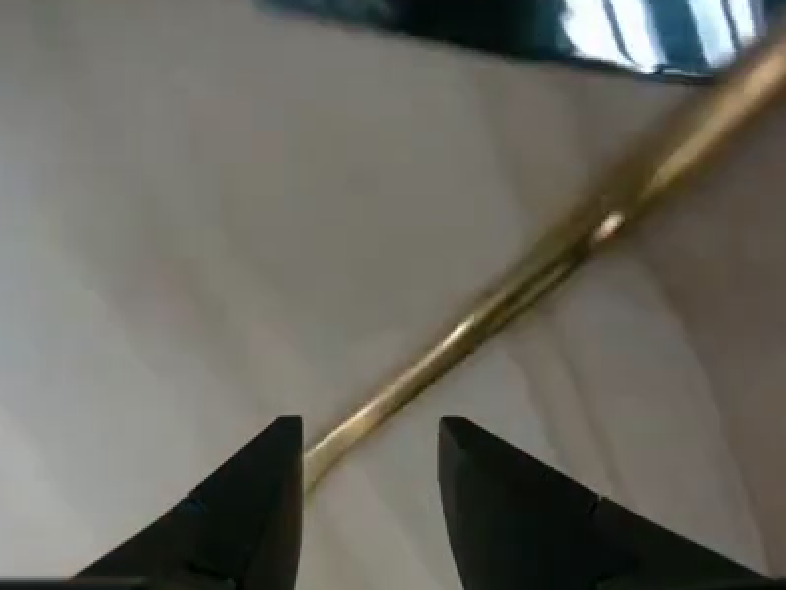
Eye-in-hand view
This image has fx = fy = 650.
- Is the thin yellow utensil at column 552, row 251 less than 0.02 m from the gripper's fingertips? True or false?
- false
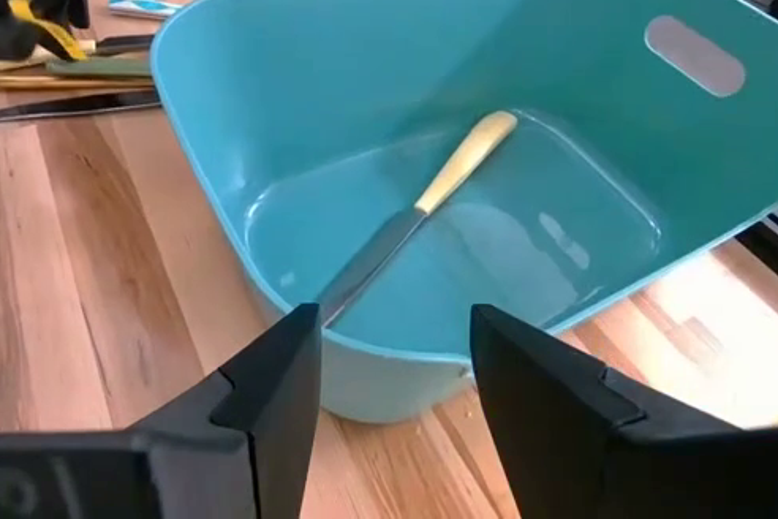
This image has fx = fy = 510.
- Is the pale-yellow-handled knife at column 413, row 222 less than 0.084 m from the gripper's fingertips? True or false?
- false
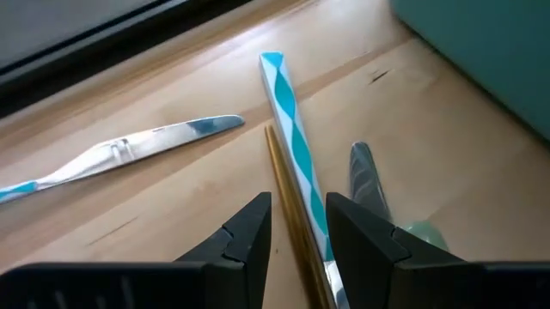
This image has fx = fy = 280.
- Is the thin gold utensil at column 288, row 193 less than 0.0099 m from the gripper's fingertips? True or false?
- false
